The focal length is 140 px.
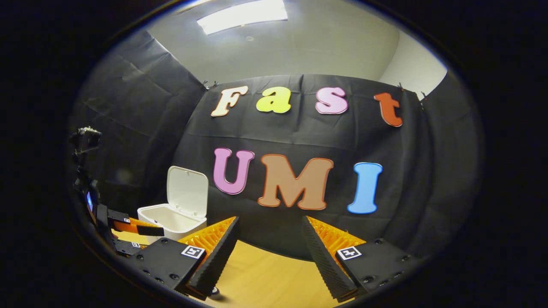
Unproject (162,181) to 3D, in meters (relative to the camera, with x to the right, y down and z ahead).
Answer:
(-0.833, 0.117, 0.832)

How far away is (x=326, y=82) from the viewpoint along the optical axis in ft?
2.32

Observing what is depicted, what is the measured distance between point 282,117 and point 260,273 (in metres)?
0.87

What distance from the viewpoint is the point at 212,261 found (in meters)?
0.06

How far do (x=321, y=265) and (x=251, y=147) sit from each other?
71.4cm

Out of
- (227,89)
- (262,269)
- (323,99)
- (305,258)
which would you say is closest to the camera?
(262,269)

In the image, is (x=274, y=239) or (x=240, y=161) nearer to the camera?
(x=274, y=239)

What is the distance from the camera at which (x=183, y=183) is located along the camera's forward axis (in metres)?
0.42

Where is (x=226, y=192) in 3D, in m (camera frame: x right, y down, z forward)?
(-0.248, 0.158, 0.750)

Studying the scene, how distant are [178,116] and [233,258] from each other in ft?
3.80

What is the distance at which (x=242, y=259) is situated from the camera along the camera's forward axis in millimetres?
506

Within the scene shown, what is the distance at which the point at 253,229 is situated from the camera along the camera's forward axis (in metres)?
0.66

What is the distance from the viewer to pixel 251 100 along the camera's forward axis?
2.764 feet

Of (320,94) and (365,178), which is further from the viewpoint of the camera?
(320,94)

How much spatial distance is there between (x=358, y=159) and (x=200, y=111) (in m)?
1.19

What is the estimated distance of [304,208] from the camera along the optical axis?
59.0 centimetres

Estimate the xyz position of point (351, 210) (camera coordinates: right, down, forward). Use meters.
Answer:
(0.349, 0.212, 0.515)

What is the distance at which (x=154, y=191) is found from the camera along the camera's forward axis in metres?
0.79

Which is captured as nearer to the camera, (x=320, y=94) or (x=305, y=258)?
(x=305, y=258)

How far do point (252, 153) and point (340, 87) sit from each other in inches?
27.97

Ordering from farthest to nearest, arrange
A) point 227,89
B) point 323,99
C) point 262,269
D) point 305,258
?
point 227,89 → point 323,99 → point 305,258 → point 262,269

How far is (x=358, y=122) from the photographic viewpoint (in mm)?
579

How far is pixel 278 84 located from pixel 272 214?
35.82 inches
